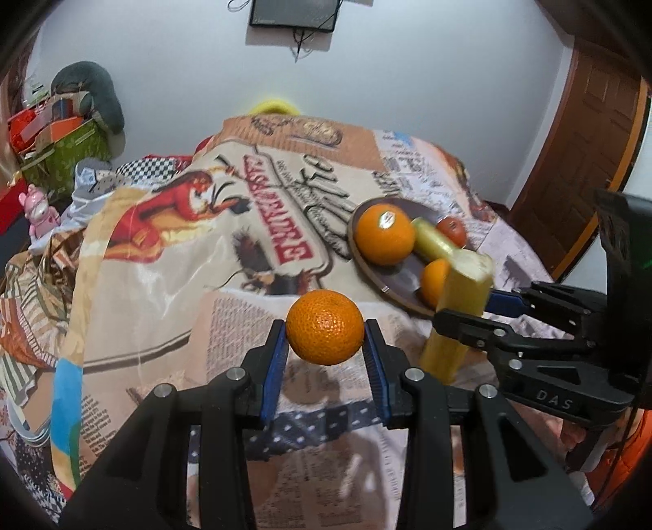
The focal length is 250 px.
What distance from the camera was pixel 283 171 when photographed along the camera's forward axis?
0.396 metres

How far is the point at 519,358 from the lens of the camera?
3.49 inches

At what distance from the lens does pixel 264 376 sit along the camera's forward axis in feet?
0.253

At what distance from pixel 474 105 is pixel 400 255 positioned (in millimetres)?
1633

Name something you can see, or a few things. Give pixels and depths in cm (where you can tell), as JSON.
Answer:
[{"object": "printed cloth", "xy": [183, 265], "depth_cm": 21.7}, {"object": "pink toy", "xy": [38, 208]}, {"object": "small mandarin", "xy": [324, 326], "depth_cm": 10.0}, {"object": "stalk", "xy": [463, 289], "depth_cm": 13.3}, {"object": "wooden door", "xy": [587, 134]}]

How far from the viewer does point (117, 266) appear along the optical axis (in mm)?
186

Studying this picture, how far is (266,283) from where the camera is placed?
22.8cm

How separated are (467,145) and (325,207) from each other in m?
1.631

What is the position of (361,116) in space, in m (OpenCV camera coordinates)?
(0.190, -0.805, 1.205)

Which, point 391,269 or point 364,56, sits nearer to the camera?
point 391,269

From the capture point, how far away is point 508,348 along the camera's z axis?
0.315 ft

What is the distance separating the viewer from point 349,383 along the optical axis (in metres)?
0.178

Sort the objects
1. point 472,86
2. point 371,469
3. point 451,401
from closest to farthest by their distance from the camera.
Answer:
1. point 451,401
2. point 371,469
3. point 472,86

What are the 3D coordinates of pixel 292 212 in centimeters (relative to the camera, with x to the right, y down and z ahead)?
(-4.3, -6.3, 30.7)

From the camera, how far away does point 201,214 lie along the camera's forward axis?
10.17 inches

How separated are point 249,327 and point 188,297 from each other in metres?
0.068

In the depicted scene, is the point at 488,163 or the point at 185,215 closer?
the point at 185,215

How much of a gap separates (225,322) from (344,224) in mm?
187
